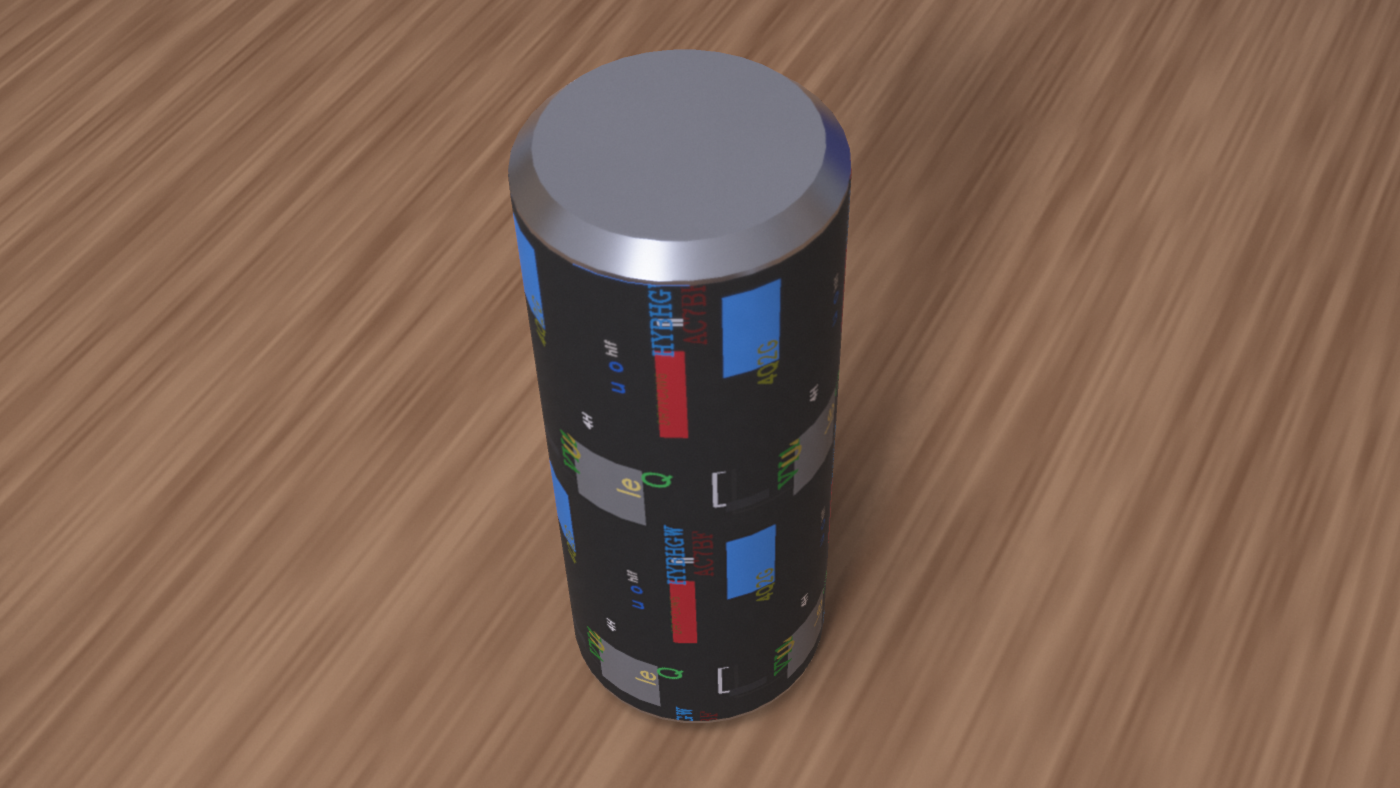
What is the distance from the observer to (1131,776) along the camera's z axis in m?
0.324

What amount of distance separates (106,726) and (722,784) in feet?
0.420

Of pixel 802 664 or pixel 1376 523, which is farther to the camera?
pixel 1376 523

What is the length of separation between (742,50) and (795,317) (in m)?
0.248

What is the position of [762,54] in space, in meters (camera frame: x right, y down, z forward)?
(0.018, -0.100, 0.480)

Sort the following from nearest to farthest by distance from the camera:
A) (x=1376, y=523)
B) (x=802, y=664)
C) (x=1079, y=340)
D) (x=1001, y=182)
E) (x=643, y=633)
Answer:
(x=643, y=633) < (x=802, y=664) < (x=1376, y=523) < (x=1079, y=340) < (x=1001, y=182)

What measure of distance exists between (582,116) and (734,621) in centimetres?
10.2

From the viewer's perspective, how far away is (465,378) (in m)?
0.398

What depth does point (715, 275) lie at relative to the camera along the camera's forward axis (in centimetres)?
23.5

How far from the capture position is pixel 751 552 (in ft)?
0.947

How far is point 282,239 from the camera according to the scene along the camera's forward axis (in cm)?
43.2

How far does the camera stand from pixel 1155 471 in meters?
0.374

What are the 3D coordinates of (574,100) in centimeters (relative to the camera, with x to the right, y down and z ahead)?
(-2.0, -4.6, 25.6)

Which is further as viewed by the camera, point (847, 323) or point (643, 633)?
point (847, 323)

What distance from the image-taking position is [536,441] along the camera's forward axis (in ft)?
1.261

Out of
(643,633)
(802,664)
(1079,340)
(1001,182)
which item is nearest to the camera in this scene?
(643,633)

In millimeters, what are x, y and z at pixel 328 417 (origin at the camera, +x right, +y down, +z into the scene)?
(-89, 6, 391)

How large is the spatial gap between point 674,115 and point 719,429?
5.0cm

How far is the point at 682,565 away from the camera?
28.8cm

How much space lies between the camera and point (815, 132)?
0.249 meters

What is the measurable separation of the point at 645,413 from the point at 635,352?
0.014m

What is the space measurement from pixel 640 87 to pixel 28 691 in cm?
19.2
